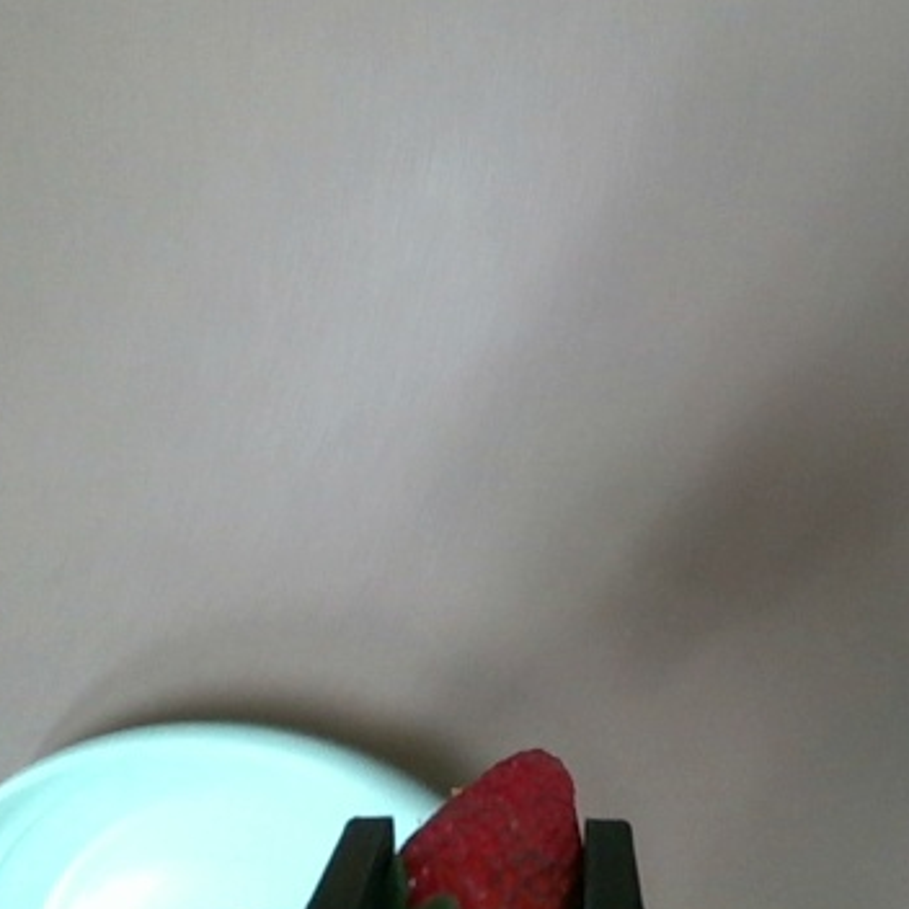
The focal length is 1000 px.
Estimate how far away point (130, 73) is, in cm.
25.5
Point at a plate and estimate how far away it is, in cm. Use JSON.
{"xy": [153, 837], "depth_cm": 28.8}
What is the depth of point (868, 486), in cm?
26.9
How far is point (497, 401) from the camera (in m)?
0.27
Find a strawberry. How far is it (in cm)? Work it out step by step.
Location: (484, 881)
Edge pixels: (393, 887), (579, 887)
Size in pixels = 579 - 393 = 186 px
True size: about 2.7 cm
Distance = focal length * true size / size in pixels = 1000 * 2.7 / 186 = 14.5 cm
